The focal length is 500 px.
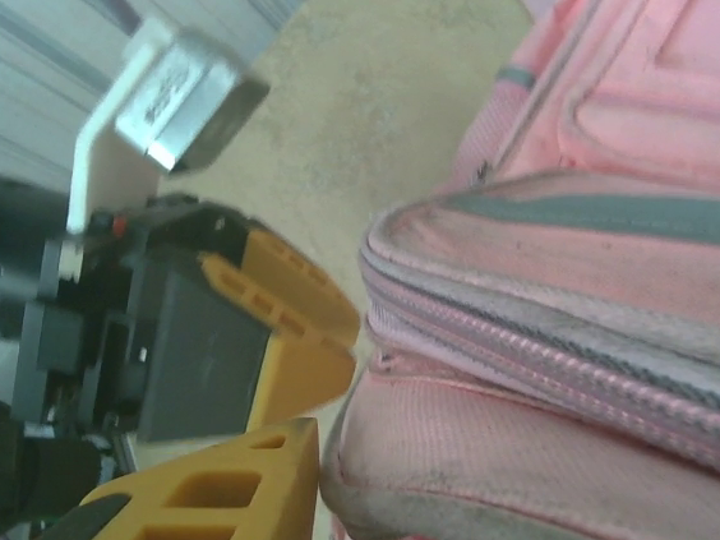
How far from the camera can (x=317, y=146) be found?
0.44 meters

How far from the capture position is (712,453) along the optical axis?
0.07 m

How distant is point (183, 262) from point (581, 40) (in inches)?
8.95

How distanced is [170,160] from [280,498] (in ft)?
0.42

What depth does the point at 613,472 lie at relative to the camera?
2.62 inches

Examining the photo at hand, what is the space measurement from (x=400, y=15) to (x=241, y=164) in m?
0.20

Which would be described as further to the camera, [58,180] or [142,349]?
[58,180]

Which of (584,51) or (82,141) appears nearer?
(82,141)

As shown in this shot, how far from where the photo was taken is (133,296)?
153 millimetres

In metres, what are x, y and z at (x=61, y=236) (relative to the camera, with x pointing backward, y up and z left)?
(-0.160, 0.010, 0.093)

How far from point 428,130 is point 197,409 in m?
0.28

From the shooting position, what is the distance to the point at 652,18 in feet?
0.78

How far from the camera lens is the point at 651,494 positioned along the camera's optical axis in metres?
0.06

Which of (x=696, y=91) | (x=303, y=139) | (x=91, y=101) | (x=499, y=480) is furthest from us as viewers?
(x=91, y=101)

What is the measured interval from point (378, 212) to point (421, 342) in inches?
10.91

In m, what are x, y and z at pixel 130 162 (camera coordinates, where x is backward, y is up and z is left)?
(-0.177, 0.038, 0.080)

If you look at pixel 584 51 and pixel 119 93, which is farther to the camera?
pixel 584 51

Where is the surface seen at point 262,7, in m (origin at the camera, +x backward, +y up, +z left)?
(-0.578, 0.306, 0.113)

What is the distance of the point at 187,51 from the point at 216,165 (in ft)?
1.25

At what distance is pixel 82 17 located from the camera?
50.2 cm

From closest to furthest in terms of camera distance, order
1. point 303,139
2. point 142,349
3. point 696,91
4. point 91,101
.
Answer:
point 142,349, point 696,91, point 303,139, point 91,101

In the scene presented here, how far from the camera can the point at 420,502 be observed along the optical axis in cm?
6.8

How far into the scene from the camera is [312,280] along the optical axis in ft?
0.72
